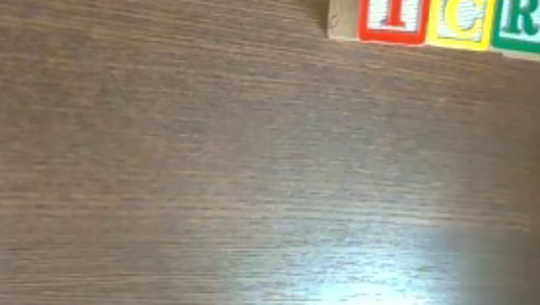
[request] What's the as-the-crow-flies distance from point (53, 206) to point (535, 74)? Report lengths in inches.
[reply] 8.9 in
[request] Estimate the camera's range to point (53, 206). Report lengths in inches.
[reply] 9.6 in
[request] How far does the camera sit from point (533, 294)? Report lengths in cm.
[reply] 32.7 cm
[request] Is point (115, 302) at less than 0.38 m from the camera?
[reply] yep
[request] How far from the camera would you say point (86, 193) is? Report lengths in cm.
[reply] 24.6 cm
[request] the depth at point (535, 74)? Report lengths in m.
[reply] 0.301 m
